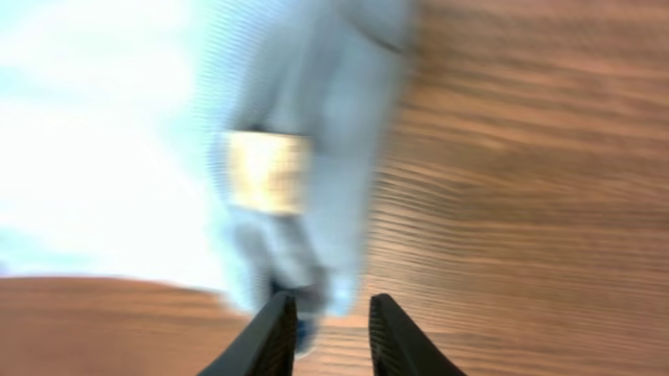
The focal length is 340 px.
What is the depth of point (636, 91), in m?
0.12
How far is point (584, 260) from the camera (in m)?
0.16
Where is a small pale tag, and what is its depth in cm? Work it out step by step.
Location: (266, 155)
Edge pixels: (229, 169), (303, 176)
Apparent size = sqrt((303 - 229)^2 + (176 - 169)^2) = 74 px
Physical size: about 3.6 cm
Distance = focal length * physical size / apparent size = 340 * 3.6 / 74 = 16.5 cm
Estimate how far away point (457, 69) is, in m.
0.13
